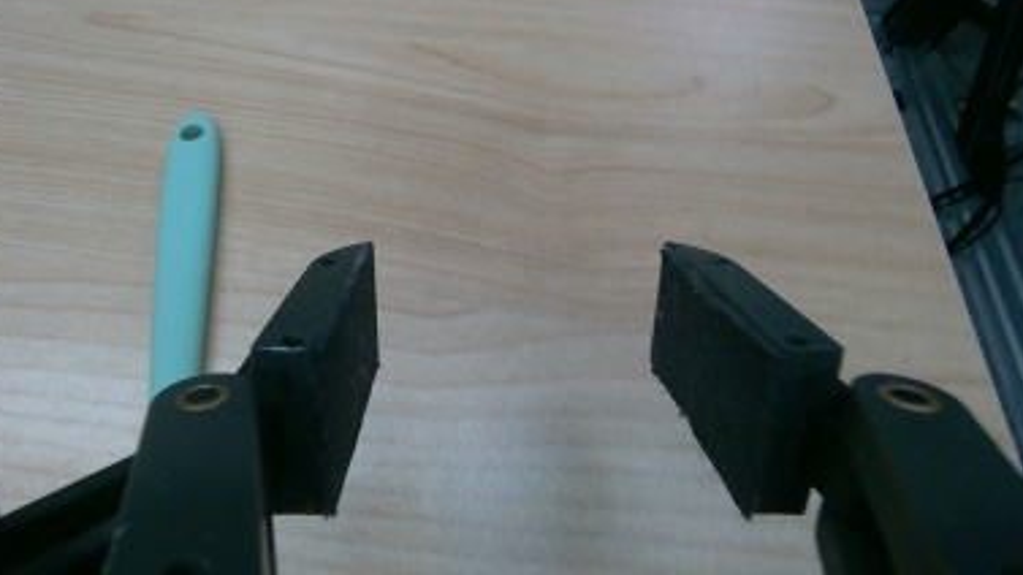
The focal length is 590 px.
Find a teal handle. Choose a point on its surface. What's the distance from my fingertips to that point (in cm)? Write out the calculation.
Where the fingertips would meet: at (514, 294), depth ≈ 11.2 cm
Teal handle: at (185, 250), depth ≈ 15.6 cm
Forward = object depth - fingertip depth = 15.6 - 11.2 = 4.4 cm
Right of the fingertips ≈ -8.4 cm
Down from the fingertips ≈ -0.8 cm
Straight-line distance = √(forward² + right² + down²) = √(4.4² + (-8.4)² + (-0.8)²) = 9.5 cm
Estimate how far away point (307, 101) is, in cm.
19.1
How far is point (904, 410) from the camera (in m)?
0.063
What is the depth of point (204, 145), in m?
0.174
